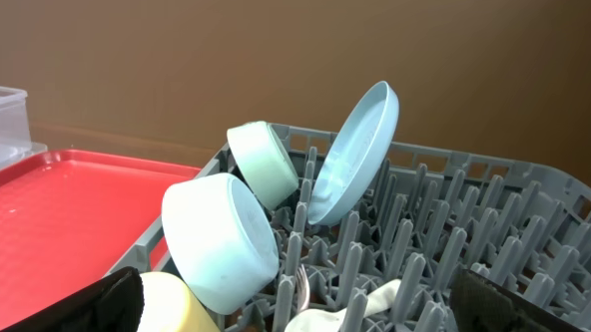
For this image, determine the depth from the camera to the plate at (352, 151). 42.1 centimeters
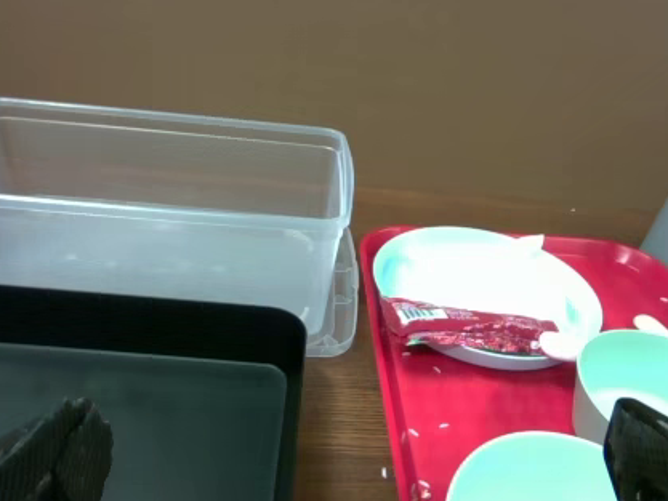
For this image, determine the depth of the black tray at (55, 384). 31.7 centimeters
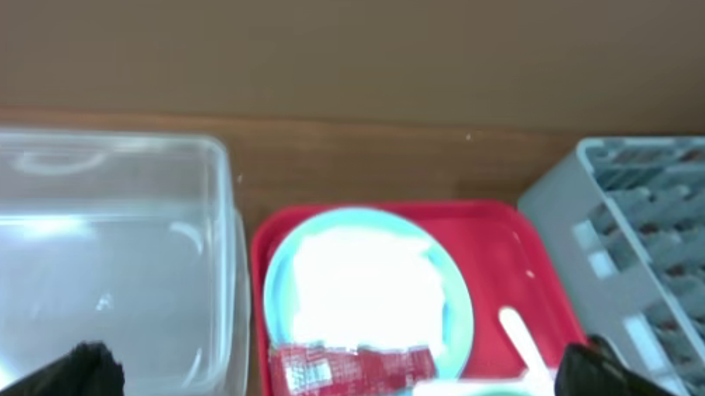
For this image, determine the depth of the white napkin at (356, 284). 41.8 centimeters
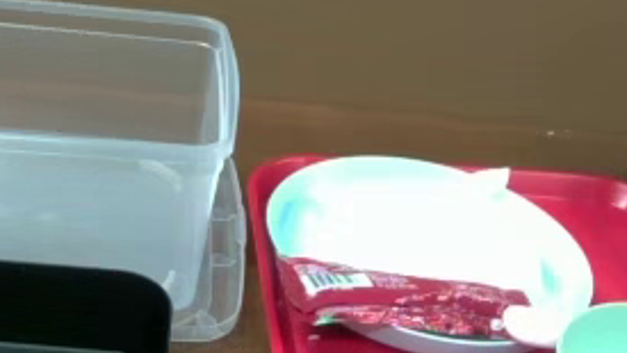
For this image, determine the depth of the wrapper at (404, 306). 35.8 centimeters
